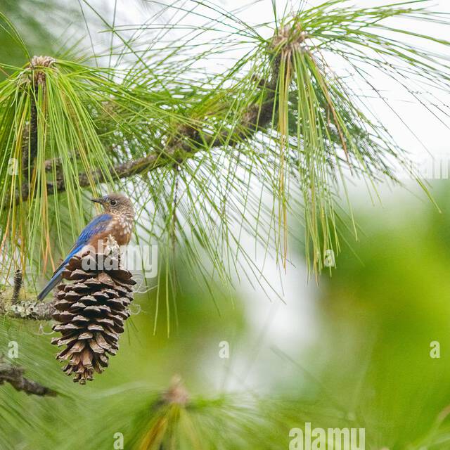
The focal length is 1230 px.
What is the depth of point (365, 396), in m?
1.722
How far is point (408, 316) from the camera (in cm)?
175.7
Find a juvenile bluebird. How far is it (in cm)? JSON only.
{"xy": [100, 232], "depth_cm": 141.9}
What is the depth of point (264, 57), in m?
1.359
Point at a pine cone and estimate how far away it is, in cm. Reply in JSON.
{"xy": [91, 315], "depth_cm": 134.7}
